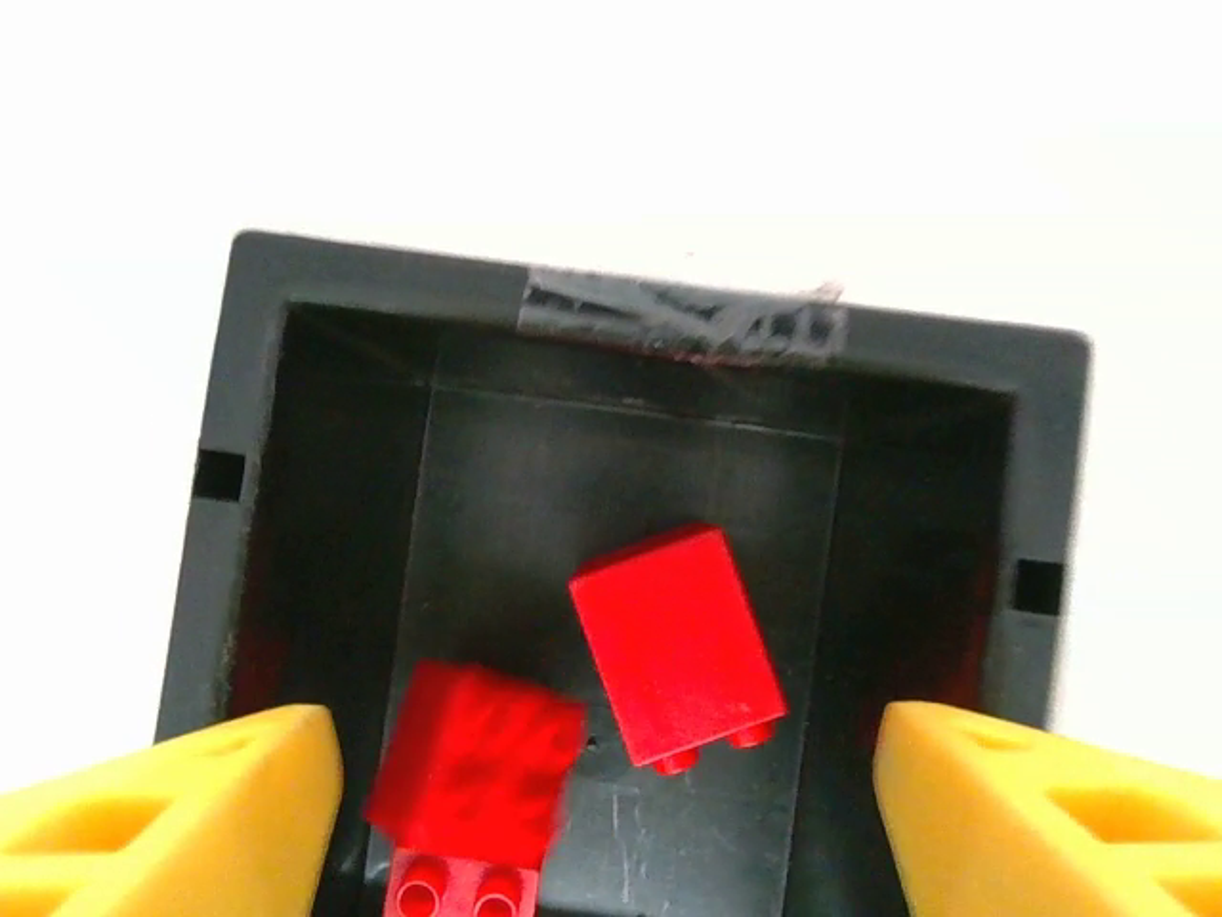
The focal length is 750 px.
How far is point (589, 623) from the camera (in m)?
0.15
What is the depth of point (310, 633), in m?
0.13
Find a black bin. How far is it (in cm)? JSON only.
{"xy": [434, 430], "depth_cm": 17.8}
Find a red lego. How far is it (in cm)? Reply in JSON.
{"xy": [680, 658], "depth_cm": 14.3}
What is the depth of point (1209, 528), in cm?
17.1
